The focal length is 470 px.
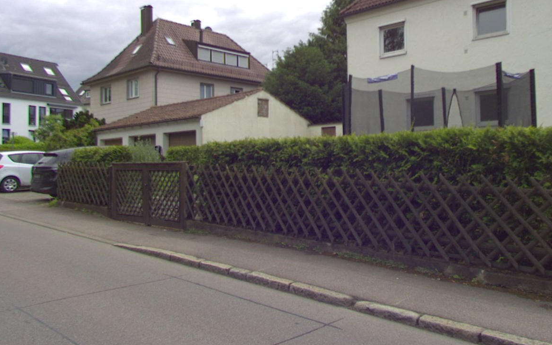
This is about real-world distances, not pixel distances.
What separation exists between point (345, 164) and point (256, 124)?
503 inches

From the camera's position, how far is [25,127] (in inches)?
2252

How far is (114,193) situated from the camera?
11713 mm

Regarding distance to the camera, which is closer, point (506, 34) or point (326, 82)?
point (506, 34)

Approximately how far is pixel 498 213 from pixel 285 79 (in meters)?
18.5

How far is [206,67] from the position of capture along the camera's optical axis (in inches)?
1270

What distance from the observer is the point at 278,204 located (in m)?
7.67

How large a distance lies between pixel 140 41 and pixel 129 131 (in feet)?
46.5

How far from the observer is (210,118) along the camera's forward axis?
59.2ft

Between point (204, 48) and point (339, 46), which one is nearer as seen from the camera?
point (339, 46)

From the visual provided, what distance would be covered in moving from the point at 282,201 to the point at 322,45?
1956 cm

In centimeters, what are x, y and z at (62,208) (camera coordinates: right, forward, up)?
(-573, 1323, -92)

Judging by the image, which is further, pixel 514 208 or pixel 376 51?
pixel 376 51

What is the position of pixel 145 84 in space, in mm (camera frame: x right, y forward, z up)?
(-8114, 29794, 5320)

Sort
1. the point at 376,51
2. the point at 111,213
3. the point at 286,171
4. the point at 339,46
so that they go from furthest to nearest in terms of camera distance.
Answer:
1. the point at 339,46
2. the point at 376,51
3. the point at 111,213
4. the point at 286,171

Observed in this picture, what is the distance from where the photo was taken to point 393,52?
57.0ft

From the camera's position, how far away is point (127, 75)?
103 feet

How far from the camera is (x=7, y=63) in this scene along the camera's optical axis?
59.6 meters

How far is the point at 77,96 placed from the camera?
2517 inches

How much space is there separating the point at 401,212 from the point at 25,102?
5999cm

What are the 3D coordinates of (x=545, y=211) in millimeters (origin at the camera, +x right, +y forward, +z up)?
(3004, 5149, -425)

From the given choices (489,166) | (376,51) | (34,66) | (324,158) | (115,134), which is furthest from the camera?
(34,66)

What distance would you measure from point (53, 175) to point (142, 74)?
16376 mm
